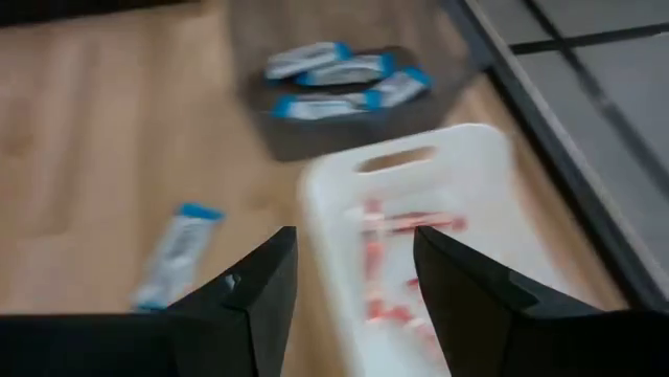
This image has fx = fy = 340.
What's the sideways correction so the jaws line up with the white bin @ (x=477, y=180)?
9.6 centimeters to the right, roughly.
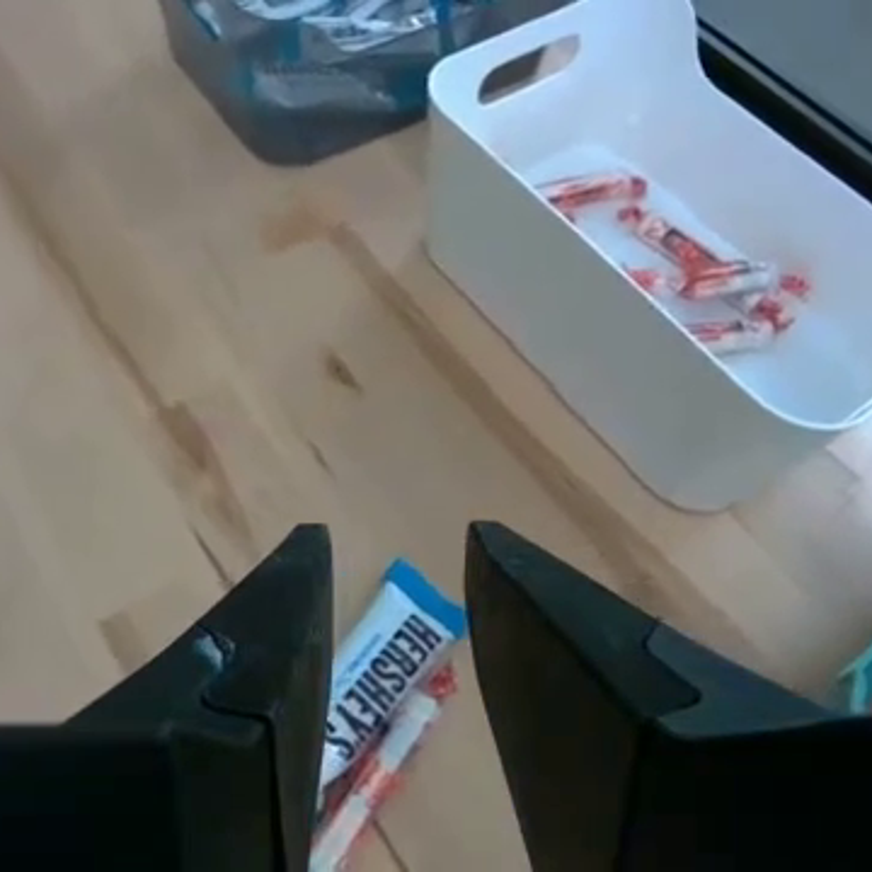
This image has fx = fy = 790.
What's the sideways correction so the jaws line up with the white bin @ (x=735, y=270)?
15.4 centimeters to the right, roughly.
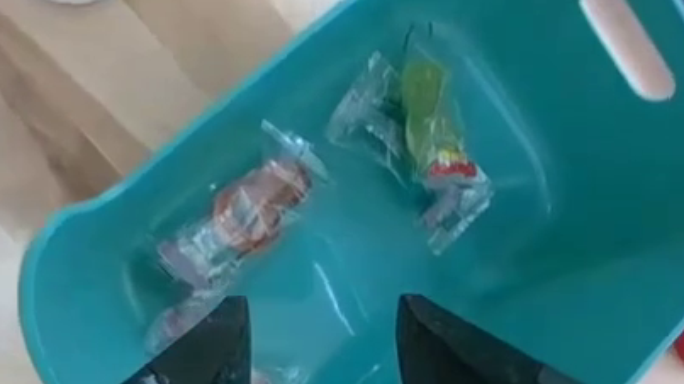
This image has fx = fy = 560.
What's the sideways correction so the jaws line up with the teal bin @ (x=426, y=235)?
4.8 centimeters to the right, roughly.
